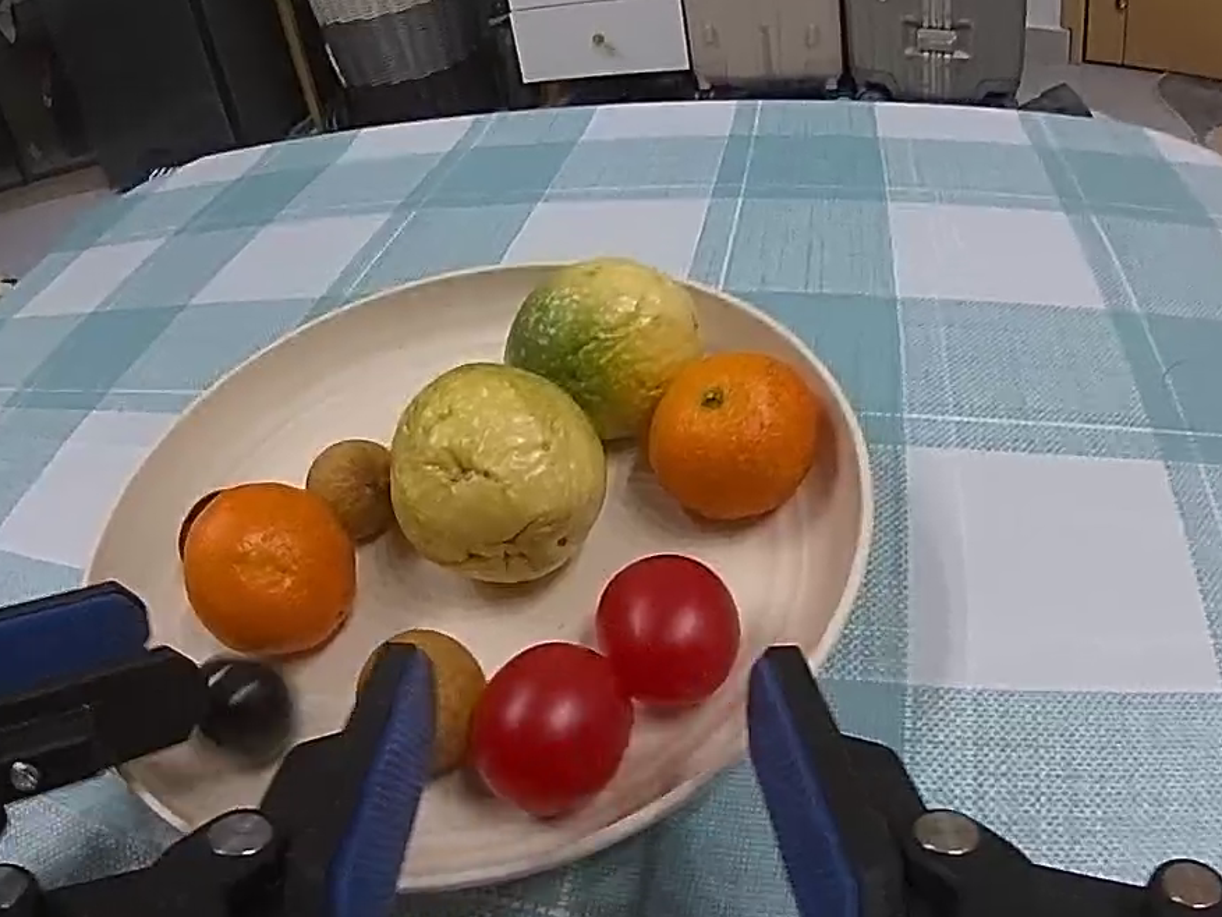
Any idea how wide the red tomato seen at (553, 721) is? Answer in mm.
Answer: Approx. 27 mm.
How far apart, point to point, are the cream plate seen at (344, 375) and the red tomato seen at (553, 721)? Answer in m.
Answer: Approx. 0.160 m.
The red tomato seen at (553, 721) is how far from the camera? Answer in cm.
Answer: Approx. 14.3 cm.
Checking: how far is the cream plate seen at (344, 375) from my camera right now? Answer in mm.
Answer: Approx. 266 mm.
